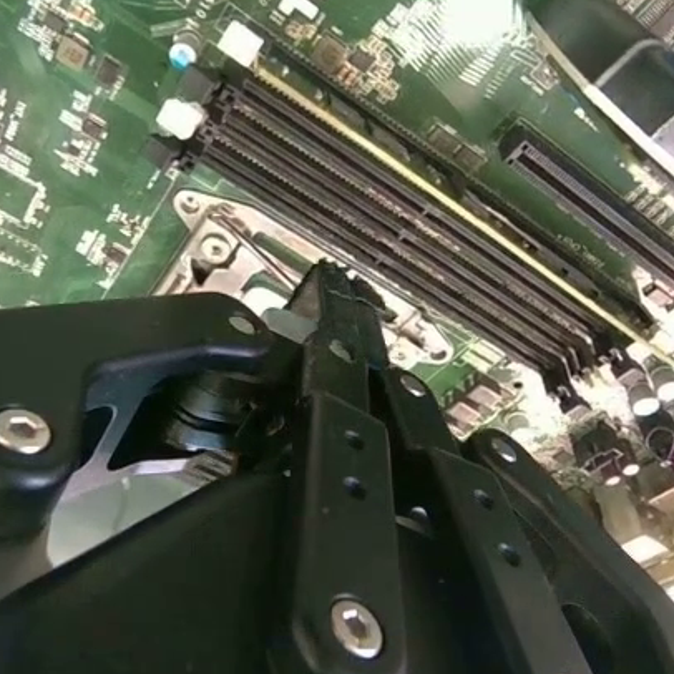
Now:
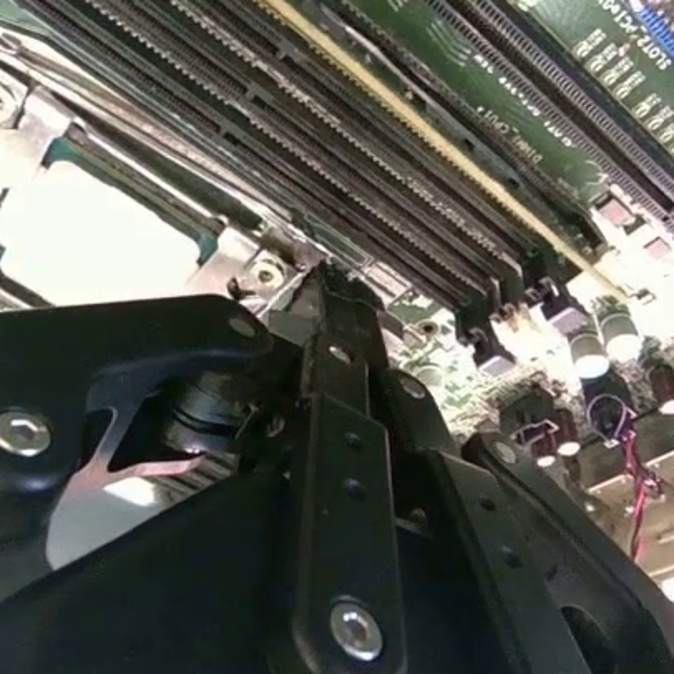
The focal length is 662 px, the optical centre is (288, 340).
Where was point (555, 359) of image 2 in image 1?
[616, 402]
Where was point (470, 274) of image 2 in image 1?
[552, 345]
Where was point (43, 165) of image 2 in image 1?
[243, 290]
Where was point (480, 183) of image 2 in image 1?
[562, 285]
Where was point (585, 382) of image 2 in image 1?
[640, 418]
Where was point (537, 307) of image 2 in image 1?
[605, 368]
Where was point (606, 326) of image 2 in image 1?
[655, 376]
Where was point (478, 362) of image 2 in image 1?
[564, 411]
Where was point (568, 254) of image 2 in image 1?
[623, 329]
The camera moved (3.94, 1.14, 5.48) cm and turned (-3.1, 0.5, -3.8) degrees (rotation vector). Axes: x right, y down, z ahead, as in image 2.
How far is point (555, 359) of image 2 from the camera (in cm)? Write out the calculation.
Same point in image 1: (616, 402)
Lens distortion: small
With the camera's turn undone = (616, 402) rotated by (3.1, -0.5, 3.8) degrees = (604, 387)
Shift in x = 604 - 555 = 49 px
Pixels from centre = 604 - 288 = 316 px
Depth = (focal length * move right - pixels from centre * move ahead) / shift = (662 * 3.94 - 316 * 5.48) / 49 = (2608.28 - 1731.68) / 49 = 876.6 / 49 = 17.9 cm
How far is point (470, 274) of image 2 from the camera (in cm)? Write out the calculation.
Same point in image 1: (552, 345)
Lens distortion: small
With the camera's turn undone = (552, 345) rotated by (3.1, -0.5, 3.8) degrees = (546, 326)
Shift in x = 546 - 470 = 76 px
Pixels from centre = 546 - 288 = 258 px
Depth = (focal length * move right - pixels from centre * move ahead) / shift = (662 * 3.94 - 258 * 5.48) / 76 = (2608.28 - 1413.84) / 76 = 1194.44 / 76 = 15.7 cm
